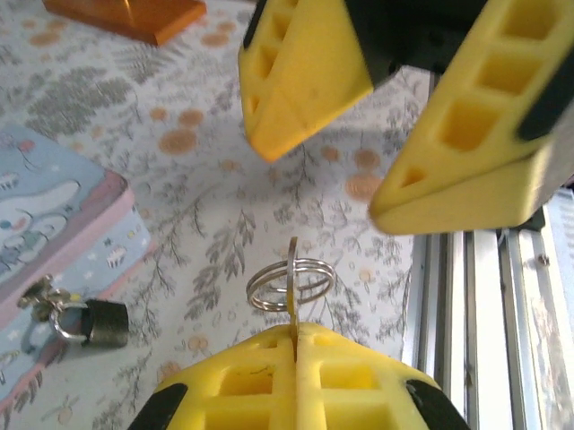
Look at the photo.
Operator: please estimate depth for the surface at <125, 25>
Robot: Looks like 48.8cm.
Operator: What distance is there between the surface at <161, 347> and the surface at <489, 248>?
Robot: That's roughly 28.2cm.
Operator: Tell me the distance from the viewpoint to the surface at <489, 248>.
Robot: That's 30.7cm.
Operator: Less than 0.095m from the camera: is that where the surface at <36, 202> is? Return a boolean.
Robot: False
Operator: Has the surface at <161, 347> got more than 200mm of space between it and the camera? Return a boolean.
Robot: True
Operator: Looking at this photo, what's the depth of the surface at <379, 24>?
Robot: Depth: 13.2cm.
